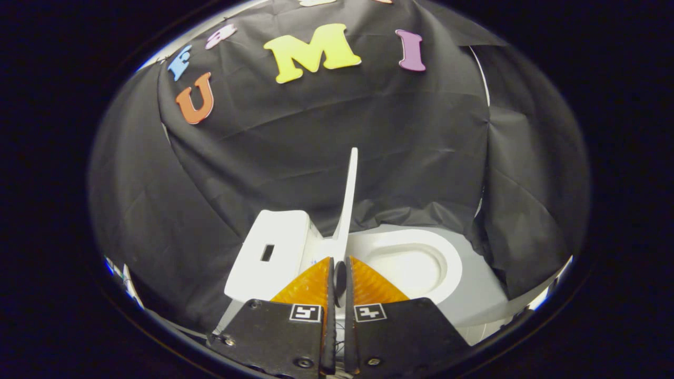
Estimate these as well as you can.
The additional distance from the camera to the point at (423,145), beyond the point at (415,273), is 337 mm.
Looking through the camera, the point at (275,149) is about 852 mm away.
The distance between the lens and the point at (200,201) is 859 mm.
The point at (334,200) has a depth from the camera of 1114 mm.
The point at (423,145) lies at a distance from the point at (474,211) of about 669 mm.
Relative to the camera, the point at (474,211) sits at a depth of 924 mm.
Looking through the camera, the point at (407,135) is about 817 mm away.
